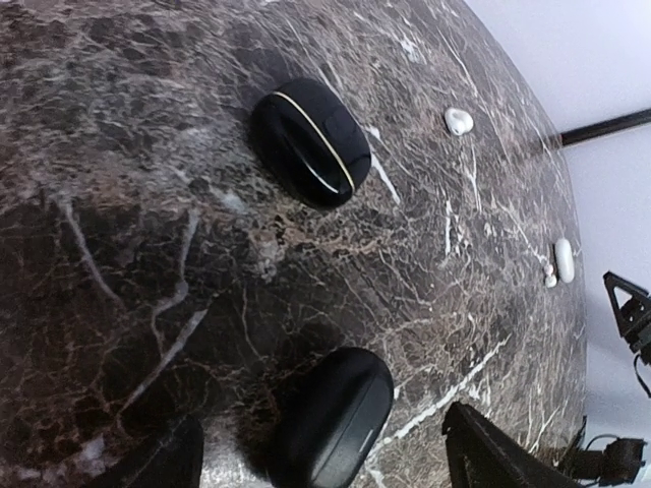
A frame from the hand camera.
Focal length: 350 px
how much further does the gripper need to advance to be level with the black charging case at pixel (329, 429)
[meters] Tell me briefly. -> Approx. 0.011 m.
